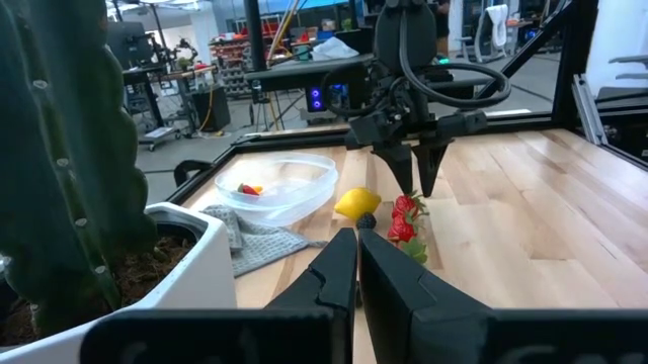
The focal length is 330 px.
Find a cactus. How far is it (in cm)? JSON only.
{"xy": [75, 222], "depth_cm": 14.4}
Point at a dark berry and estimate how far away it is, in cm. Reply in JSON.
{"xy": [368, 220], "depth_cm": 41.6}
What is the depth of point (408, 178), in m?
0.426
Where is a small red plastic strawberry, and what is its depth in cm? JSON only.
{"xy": [408, 203], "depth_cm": 36.5}
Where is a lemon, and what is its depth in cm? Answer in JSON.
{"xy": [358, 202], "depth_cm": 43.1}
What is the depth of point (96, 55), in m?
0.145
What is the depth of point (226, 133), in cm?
395.8
